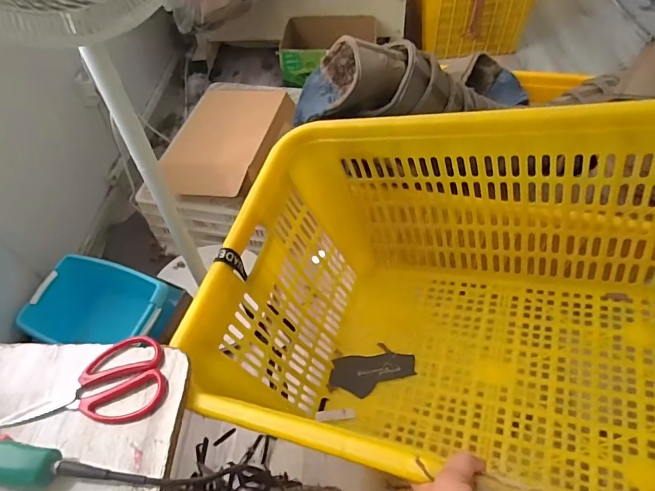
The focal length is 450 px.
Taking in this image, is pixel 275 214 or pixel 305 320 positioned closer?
pixel 275 214

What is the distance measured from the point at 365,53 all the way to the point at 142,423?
0.703 m

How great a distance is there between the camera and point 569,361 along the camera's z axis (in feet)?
2.587

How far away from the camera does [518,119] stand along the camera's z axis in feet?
2.141

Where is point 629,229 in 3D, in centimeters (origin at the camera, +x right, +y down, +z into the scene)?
(49.8, -2.7, 73.6)

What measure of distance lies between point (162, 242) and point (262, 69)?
3.759 feet

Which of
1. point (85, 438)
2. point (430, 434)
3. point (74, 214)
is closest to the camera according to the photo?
point (85, 438)

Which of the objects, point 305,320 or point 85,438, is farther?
point 305,320

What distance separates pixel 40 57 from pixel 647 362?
149.0cm

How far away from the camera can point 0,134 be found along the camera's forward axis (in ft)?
3.393

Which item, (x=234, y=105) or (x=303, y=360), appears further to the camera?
(x=234, y=105)

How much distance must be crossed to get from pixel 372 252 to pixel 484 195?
305 millimetres

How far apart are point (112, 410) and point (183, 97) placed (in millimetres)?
1814

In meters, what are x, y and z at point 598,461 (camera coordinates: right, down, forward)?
(0.418, 0.333, 0.688)

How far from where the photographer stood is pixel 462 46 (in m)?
2.034

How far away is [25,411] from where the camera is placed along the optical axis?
52.0cm

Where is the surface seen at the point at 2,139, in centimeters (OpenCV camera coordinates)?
(-75.6, -24.6, 103.8)

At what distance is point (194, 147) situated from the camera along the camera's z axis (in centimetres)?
139.1

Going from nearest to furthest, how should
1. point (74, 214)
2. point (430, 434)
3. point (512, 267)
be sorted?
point (430, 434) → point (512, 267) → point (74, 214)

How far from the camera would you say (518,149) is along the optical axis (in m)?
0.680

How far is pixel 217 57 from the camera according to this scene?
221.7cm

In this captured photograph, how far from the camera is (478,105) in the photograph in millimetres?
930

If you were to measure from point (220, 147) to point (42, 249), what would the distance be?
0.556 meters
